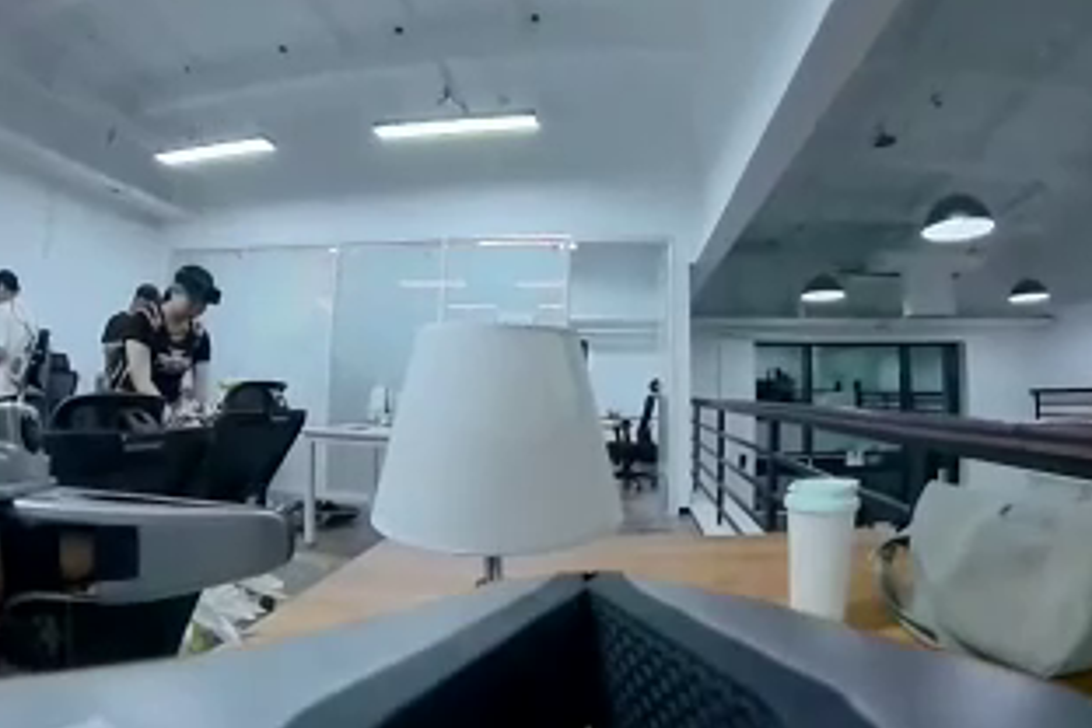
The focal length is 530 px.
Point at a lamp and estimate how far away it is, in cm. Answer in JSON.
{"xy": [495, 467], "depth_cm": 35.9}
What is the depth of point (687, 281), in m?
4.294
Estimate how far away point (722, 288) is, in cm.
602.3
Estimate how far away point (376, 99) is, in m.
4.207
